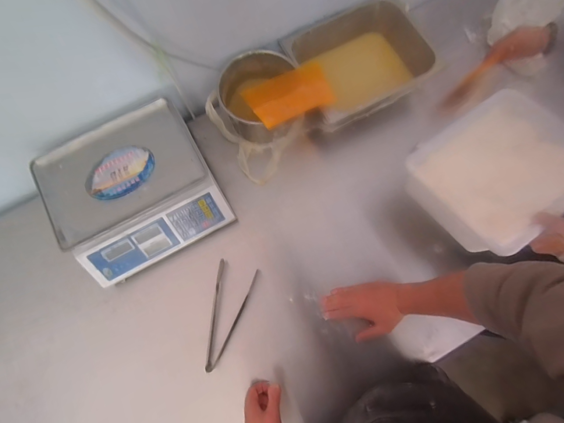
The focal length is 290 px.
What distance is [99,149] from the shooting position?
64.6 cm

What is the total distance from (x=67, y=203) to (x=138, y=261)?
0.627 ft

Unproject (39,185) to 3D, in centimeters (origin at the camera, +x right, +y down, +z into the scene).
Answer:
(-52.1, -5.5, 61.5)

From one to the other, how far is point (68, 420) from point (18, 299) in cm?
29.7

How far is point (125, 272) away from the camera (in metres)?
0.648

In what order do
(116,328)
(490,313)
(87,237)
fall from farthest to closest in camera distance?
1. (116,328)
2. (87,237)
3. (490,313)

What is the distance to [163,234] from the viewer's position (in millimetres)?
641

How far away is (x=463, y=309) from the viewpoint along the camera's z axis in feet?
1.514

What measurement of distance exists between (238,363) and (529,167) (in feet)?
2.493

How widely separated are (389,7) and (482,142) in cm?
43.0

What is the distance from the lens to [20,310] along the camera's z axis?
672mm

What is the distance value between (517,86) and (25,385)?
1439 mm

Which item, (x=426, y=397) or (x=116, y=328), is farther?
(x=116, y=328)

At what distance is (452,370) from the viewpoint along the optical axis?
1409mm

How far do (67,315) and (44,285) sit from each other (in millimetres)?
89

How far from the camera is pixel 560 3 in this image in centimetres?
81.2

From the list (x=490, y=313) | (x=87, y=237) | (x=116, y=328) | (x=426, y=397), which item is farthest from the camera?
(x=116, y=328)

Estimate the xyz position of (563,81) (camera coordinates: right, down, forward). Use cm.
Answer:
(74.1, -34.3, 75.4)

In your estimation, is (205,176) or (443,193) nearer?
(443,193)

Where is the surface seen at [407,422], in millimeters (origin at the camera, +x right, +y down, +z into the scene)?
(187, 316, 428)

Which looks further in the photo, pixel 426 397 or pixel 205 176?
pixel 205 176

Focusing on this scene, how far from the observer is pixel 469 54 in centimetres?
80.3

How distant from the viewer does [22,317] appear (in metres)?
0.669
